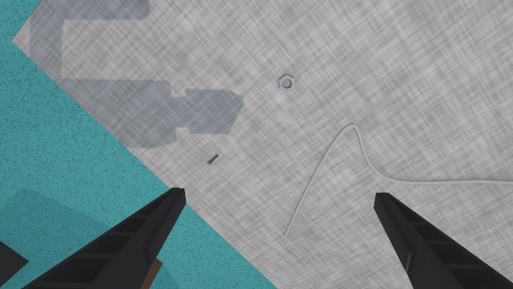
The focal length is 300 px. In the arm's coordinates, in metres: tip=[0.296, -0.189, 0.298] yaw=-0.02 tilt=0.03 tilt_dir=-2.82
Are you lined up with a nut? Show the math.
Nut: pixel (289, 87)
Spot straight below the gripper: (287, 82)
Error right in the picture ≈ 0.003 m
Error up in the picture ≈ -0.005 m
Picture right, in the arm's axes = (cos(yaw), sin(yaw)) = (cos(-0.02), sin(-0.02)) = (1.000, -0.020)
Picture up, in the arm's axes = (-sin(yaw), cos(yaw)) = (0.020, 1.000)
Move = error right · picture right + error up · picture up = 0.003 · (1.000, -0.020) + (-0.005) · (0.020, 1.000) = (0.003, -0.005) m
Target = tip + move = (0.296, -0.189) + (0.003, -0.005) = (0.299, -0.194) m
Length of the move = √(0.003² + (-0.005)²) = 0.006 m
Lined up (within 0.02 m)? 0.006 < 0.02, so yes
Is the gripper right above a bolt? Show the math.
Bolt: pixel (210, 162)
Spot straight below the gripper: (287, 82)
Error right in the picture ≈ -0.109 m
Error up in the picture ≈ -0.117 m
Picture right, in the arm's axes = (cos(yaw), sin(yaw)) = (cos(-0.02), sin(-0.02)) = (1.000, -0.020)
Picture up, in the arm's axes = (-sin(yaw), cos(yaw)) = (0.020, 1.000)
Move = error right · picture right + error up · picture up = -0.109 · (1.000, -0.020) + (-0.117) · (0.020, 1.000) = (-0.111, -0.115) m
Target = tip + move = (0.296, -0.189) + (-0.111, -0.115) = (0.185, -0.304) m
Length of the move = √((-0.111)² + (-0.115)²) = 0.160 m
Lined up (within 0.02 m)? 0.160 ≥ 0.02, so no
